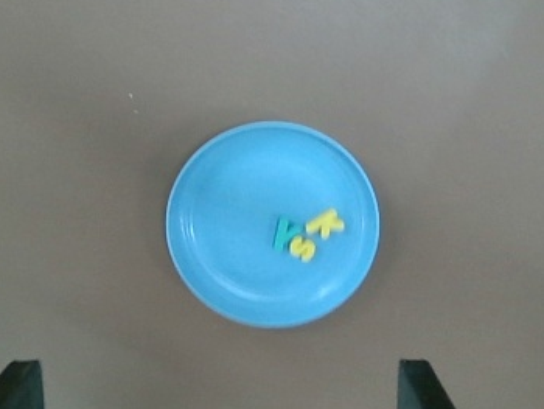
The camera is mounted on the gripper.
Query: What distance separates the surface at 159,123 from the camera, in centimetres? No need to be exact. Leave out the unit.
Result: 56
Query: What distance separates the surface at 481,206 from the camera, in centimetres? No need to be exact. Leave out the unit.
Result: 59
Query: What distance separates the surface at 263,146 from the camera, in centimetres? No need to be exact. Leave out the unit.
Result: 56
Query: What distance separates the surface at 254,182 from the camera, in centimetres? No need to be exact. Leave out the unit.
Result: 58
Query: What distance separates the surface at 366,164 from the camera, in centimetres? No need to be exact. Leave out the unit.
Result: 57
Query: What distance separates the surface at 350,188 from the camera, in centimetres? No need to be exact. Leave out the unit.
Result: 57
